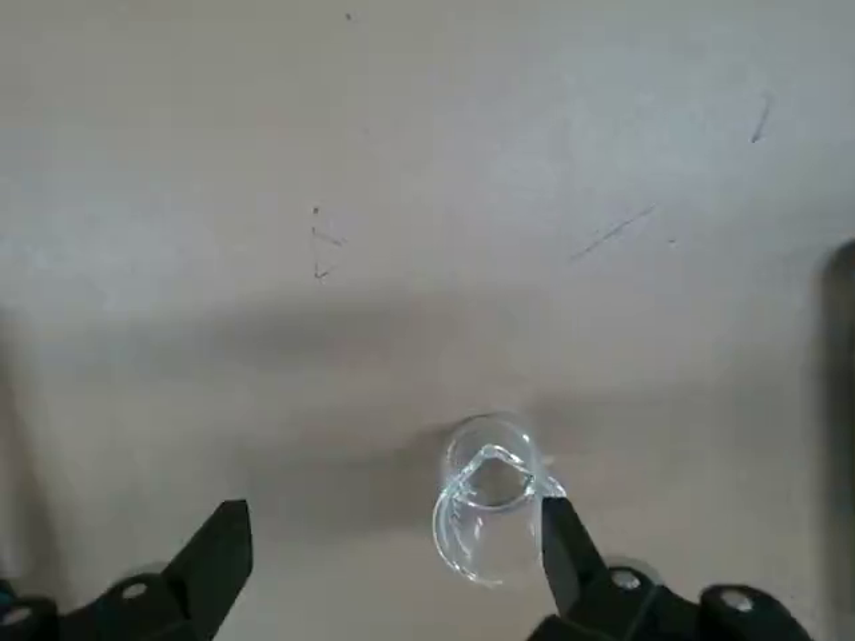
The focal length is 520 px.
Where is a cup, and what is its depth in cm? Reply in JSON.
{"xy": [486, 514], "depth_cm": 24.5}
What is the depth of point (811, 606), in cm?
24.3
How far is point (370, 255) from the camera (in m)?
0.229
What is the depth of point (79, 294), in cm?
23.7
